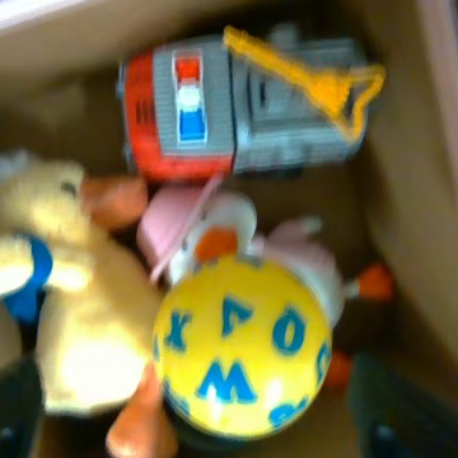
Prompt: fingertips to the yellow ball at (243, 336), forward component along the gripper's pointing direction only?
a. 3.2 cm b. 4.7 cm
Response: a

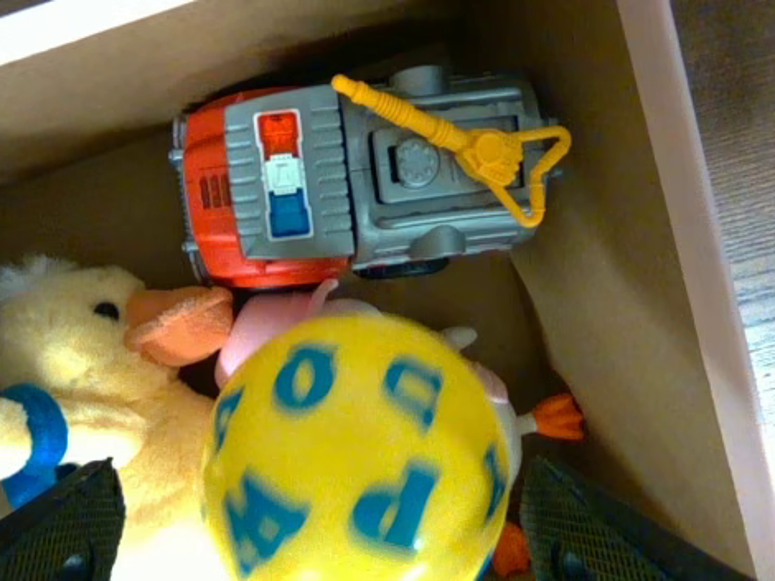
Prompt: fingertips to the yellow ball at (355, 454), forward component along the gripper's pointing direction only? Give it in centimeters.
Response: 0.6 cm

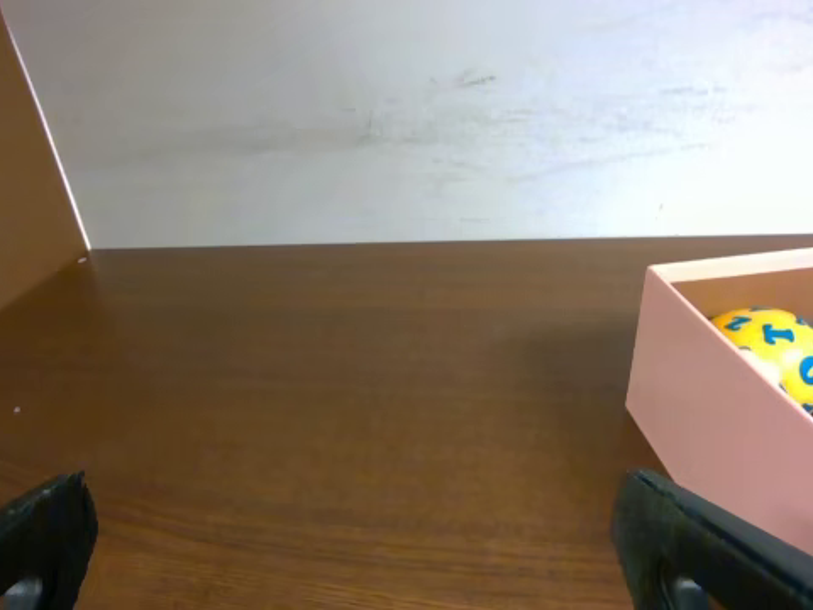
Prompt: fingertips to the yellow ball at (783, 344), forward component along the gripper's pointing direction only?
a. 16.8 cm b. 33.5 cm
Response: a

